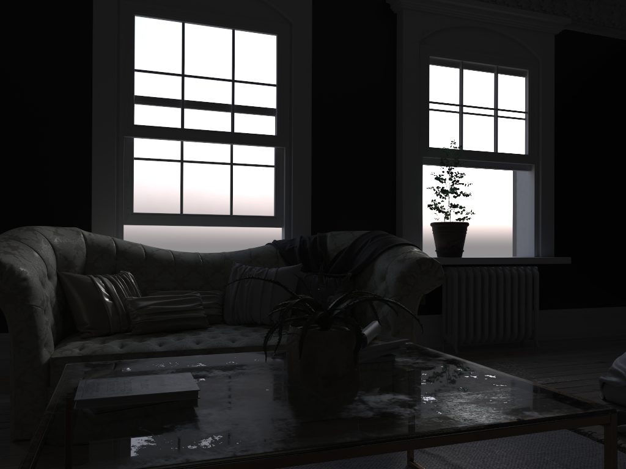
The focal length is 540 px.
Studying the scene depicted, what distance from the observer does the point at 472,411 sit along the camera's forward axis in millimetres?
1424

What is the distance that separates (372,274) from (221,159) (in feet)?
5.86

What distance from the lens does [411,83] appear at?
5253 mm

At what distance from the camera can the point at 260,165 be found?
4.85 metres

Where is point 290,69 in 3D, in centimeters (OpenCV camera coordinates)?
(-20, -159, 489)

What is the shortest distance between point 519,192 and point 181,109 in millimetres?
3821

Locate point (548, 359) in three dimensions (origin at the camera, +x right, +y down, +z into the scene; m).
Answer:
(2.11, 1.03, 4.86)

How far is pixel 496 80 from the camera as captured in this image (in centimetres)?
565

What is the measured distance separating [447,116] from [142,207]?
3080mm

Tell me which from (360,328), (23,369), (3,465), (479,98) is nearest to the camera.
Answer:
(360,328)

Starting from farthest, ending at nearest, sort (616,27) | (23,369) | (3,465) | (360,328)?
(616,27)
(23,369)
(3,465)
(360,328)

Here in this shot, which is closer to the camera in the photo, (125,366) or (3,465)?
(125,366)

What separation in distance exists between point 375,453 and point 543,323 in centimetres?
529

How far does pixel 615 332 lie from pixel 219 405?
6.10 m

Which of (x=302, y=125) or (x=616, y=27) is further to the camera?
(x=616, y=27)

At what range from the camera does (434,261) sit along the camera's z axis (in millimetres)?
3531

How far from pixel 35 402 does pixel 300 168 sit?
2888 mm

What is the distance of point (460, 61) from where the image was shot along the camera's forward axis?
5.50m

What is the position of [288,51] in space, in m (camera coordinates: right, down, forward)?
(-0.22, -1.74, 4.87)

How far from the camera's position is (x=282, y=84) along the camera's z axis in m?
4.85

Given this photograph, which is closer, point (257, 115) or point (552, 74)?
point (257, 115)

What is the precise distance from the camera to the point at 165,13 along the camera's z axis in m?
4.51

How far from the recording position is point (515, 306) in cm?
537
